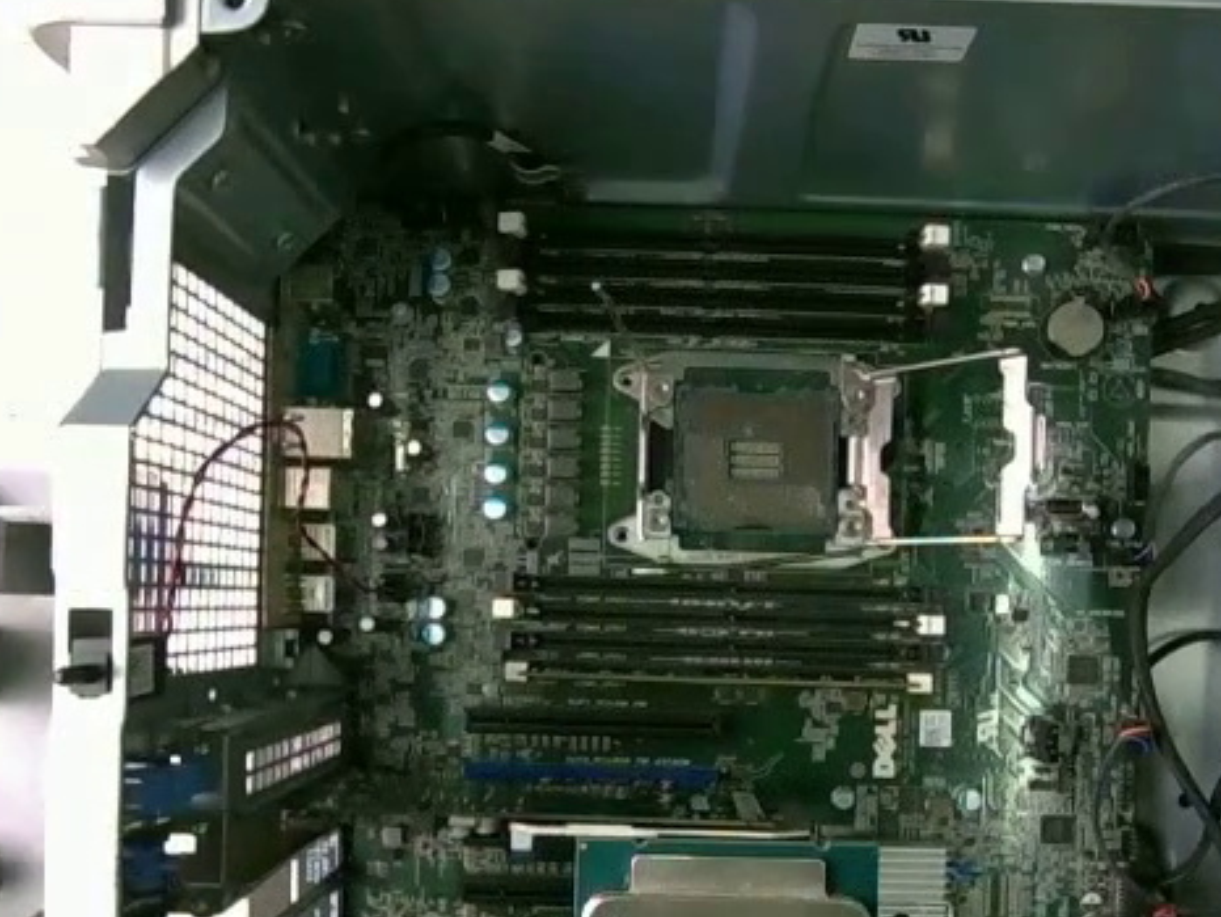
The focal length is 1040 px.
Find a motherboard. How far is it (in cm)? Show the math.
Pixel: (721, 525)
Edge pixels: (309, 627), (1121, 614)
Apparent size = sqrt((1121 - 309)^2 + (627 - 614)^2) = 812 px
Real size: about 29.3 cm
Distance = focal length * real size / apparent size = 1040 * 29.3 / 812 = 37.5 cm
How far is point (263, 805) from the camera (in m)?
0.29
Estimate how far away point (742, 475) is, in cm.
37.5
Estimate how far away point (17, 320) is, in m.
0.39
